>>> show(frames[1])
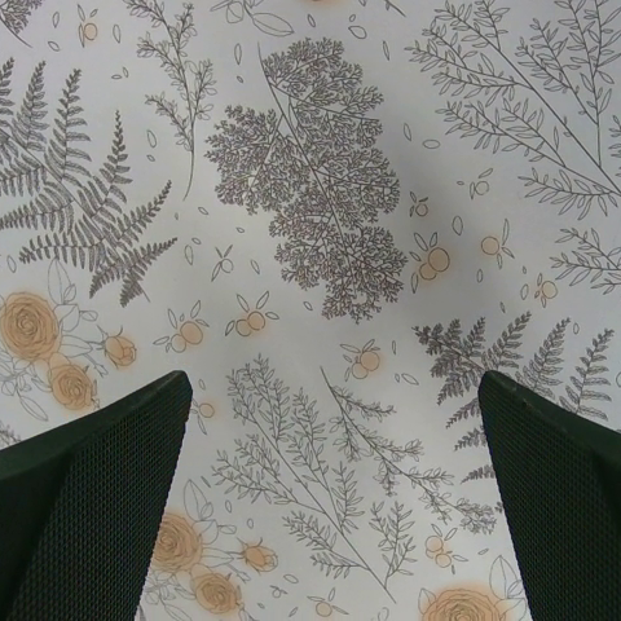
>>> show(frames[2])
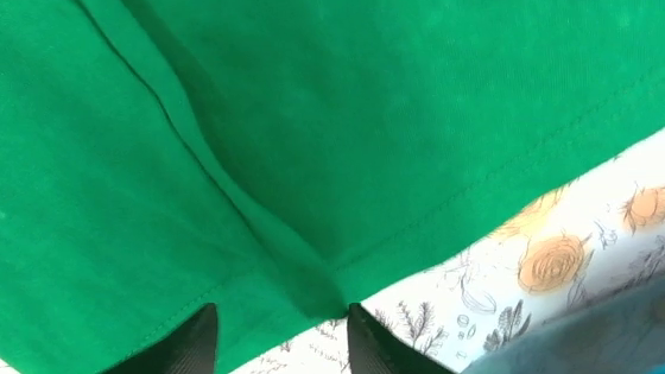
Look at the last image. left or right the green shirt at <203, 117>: left
